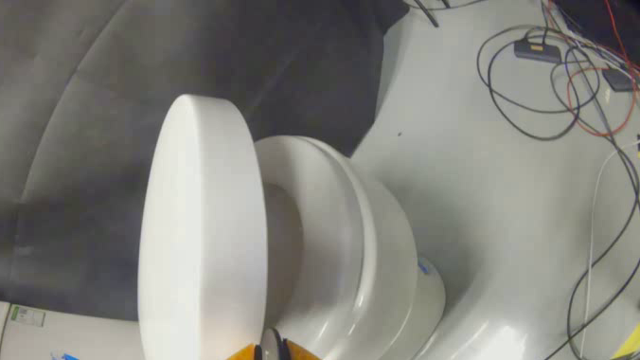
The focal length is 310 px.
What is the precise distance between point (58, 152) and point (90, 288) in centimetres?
43.5

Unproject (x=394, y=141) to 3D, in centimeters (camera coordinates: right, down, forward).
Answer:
(19.8, -12.0, 80.7)

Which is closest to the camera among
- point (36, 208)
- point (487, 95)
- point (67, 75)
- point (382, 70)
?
point (67, 75)

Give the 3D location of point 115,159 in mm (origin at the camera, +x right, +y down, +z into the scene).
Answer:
(-412, -66, 538)

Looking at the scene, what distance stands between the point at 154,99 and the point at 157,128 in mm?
72

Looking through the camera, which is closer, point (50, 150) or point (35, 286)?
point (50, 150)

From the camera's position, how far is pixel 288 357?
0.352 ft

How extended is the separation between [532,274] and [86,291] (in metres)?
1.024

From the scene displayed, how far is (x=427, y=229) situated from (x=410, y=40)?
0.719 m

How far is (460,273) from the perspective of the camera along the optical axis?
537 millimetres

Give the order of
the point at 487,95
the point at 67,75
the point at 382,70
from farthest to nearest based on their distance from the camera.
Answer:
the point at 382,70 → the point at 487,95 → the point at 67,75

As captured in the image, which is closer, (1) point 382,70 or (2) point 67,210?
(2) point 67,210

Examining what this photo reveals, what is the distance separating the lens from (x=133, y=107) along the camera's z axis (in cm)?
51.7

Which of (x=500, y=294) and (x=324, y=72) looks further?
(x=324, y=72)

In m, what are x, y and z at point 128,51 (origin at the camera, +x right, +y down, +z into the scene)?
(-0.339, -0.301, 0.461)

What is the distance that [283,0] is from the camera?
0.578 metres

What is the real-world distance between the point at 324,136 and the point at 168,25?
19.28 inches

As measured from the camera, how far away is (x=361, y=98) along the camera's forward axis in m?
0.830

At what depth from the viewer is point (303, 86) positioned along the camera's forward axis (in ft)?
2.333

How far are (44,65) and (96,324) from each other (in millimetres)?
564

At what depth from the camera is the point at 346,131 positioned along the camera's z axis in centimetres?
84.1

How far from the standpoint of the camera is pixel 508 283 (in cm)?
45.6

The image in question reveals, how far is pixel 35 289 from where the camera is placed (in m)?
0.502
